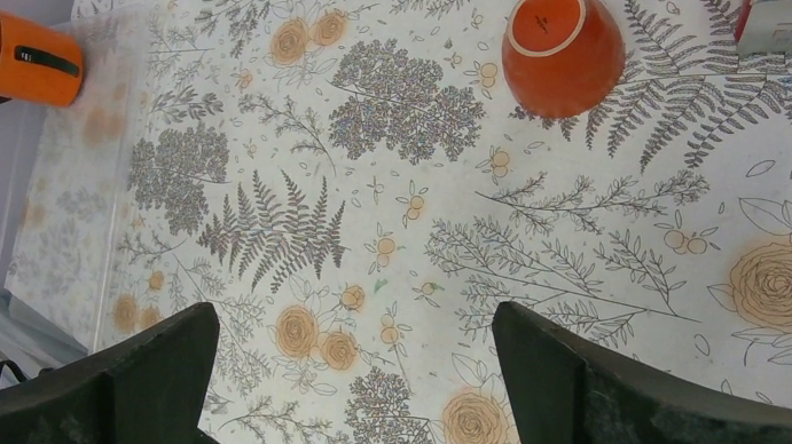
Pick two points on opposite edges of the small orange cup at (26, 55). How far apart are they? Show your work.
Physical size ≈ 8.2 cm
Opposite edges: (13, 97), (37, 24)
Size in the image = √((37 − 13)² + (97 − 24)²) = 77 px
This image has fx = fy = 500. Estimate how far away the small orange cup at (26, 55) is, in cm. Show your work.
Distance from the camera = focal length × physical size / size in the image = 500 × 8.2 / 77 = 53.2 cm
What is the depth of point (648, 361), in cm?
25.6
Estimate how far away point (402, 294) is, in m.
0.334
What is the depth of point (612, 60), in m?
0.262
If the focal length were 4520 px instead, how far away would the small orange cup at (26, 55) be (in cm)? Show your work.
Distance from the camera = focal length × physical size / size in the image = 4520 × 8.2 / 77 = 481.4 cm
